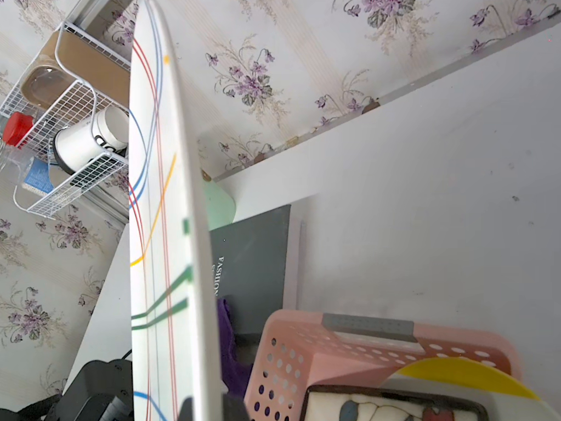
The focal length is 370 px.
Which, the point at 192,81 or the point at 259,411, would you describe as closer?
the point at 259,411

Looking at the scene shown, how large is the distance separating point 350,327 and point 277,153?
0.464 metres

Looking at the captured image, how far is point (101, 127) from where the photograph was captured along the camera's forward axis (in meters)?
0.531

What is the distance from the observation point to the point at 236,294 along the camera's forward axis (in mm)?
508

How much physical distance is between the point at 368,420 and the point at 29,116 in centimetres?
73.7

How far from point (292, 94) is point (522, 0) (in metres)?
0.316

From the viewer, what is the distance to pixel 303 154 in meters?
0.658

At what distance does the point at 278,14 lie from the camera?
56.8cm

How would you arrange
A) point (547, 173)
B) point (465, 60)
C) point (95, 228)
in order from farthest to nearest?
1. point (95, 228)
2. point (465, 60)
3. point (547, 173)

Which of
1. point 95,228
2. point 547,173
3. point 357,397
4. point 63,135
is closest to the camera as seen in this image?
point 357,397

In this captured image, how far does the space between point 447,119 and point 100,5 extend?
51.0 cm

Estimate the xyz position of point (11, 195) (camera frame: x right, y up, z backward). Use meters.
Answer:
(-0.626, 0.032, -0.754)

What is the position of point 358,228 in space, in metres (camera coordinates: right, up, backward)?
(0.094, -0.021, -0.509)

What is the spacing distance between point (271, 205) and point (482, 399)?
412 mm

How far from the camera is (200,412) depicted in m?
0.072

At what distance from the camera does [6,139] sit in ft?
2.071

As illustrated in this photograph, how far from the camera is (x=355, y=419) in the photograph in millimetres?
351

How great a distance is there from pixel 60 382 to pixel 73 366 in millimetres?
67

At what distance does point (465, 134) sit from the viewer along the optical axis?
19.52 inches

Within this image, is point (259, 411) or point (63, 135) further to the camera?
point (63, 135)

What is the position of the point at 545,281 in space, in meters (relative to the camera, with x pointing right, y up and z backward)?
(0.218, -0.056, -0.367)

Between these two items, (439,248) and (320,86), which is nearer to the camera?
(439,248)

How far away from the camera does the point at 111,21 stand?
580 millimetres
